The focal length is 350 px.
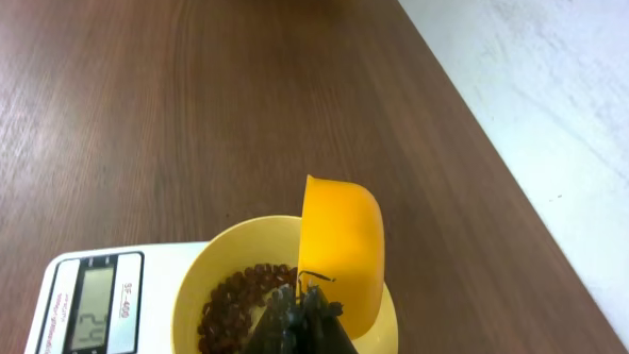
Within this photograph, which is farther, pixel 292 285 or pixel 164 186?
pixel 164 186

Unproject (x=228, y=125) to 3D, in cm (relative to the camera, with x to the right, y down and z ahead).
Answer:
(-9.3, -5.5, 37.0)

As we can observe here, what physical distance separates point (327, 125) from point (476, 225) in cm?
19.9

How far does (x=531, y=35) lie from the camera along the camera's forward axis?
1.400 ft

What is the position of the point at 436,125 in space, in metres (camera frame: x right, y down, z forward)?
(0.166, -0.069, 0.474)

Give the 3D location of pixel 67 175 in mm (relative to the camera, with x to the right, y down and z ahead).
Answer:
(-209, -1, 283)

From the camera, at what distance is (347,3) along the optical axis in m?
0.639

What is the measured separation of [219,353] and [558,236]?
0.387 meters

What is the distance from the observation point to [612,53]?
347 mm

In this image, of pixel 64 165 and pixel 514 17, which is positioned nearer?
pixel 64 165

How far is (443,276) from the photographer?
32.5cm

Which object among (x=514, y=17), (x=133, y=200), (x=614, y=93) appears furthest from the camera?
(x=514, y=17)

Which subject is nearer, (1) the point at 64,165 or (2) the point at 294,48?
(1) the point at 64,165

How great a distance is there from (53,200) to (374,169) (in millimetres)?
301

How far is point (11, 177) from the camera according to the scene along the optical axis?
0.270m

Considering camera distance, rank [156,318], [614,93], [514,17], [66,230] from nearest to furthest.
[156,318] → [66,230] → [614,93] → [514,17]

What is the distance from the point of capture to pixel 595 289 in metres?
0.359

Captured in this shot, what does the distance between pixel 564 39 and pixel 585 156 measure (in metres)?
0.133

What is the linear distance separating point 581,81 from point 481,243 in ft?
0.670

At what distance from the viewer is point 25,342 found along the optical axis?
0.684ft

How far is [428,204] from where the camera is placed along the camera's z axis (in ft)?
1.240

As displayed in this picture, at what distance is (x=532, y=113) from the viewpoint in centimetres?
42.6

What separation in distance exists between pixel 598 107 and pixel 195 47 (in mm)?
461
